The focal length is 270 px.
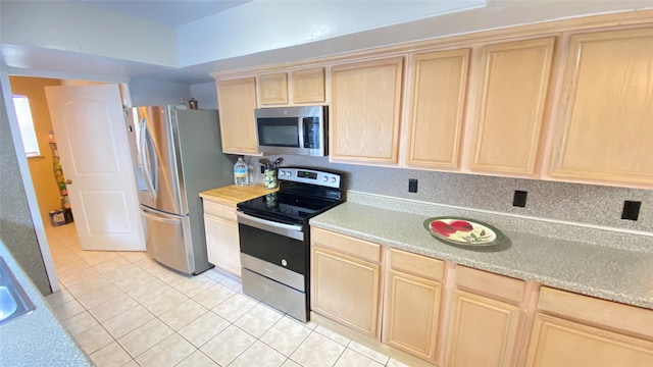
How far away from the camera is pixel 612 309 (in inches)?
46.6

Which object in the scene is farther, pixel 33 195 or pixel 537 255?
pixel 33 195

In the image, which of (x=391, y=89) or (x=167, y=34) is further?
(x=167, y=34)

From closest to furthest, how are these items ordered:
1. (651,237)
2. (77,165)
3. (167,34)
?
(651,237), (167,34), (77,165)

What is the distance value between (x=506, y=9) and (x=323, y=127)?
1267 millimetres

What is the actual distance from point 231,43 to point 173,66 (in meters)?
0.69

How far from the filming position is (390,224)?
192 cm

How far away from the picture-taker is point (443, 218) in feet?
6.27

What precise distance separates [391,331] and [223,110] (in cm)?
242

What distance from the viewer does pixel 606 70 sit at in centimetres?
126

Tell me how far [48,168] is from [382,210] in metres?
5.08

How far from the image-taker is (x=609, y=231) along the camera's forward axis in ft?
5.09

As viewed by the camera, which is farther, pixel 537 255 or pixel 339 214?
pixel 339 214

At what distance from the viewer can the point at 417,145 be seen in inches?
70.3

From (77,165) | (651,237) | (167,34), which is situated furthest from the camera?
(77,165)

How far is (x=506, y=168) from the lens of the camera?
154cm

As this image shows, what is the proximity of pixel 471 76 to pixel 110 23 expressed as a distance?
2.44 m

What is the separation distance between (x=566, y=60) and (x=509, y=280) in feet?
3.66

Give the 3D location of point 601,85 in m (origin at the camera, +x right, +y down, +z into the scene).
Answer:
(1.29, -0.46, 1.28)

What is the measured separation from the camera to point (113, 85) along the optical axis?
293 cm

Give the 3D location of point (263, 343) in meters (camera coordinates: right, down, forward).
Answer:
(-0.47, 1.19, 2.03)

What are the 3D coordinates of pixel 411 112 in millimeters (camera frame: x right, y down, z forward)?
(551, -458, 1768)

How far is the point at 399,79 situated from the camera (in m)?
1.76
